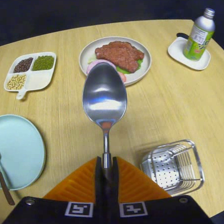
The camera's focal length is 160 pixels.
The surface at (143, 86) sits 42.6 centimetres from the camera.
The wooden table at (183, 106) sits 39.1 centimetres from the camera.
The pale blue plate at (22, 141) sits 34.8 centimetres from the camera.
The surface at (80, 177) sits 11.1 centimetres from the camera.
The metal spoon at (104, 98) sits 15.1 centimetres from the camera.
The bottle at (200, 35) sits 36.3 centimetres from the camera.
